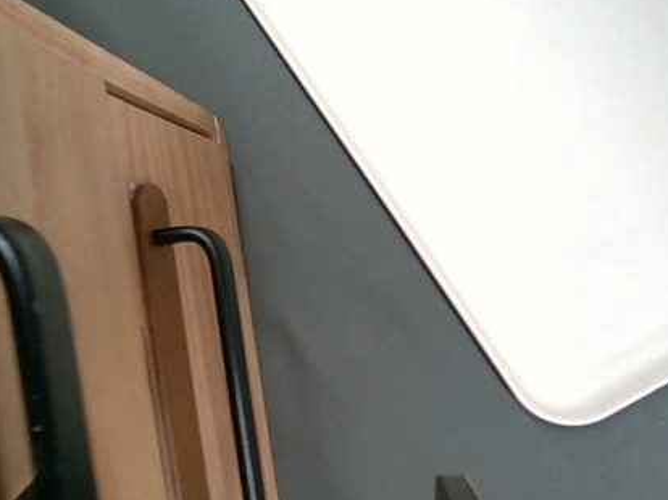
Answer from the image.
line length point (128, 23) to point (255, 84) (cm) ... 9.9
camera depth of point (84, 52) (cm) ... 23.5
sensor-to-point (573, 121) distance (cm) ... 36.3
